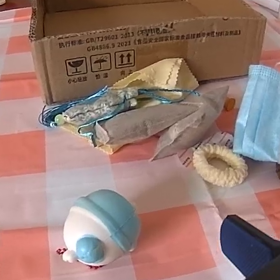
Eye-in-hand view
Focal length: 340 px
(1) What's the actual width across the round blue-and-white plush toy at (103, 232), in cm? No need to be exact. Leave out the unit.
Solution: 5
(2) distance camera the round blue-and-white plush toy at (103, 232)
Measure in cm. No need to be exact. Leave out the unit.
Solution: 20
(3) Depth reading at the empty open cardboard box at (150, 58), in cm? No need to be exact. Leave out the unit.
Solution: 34
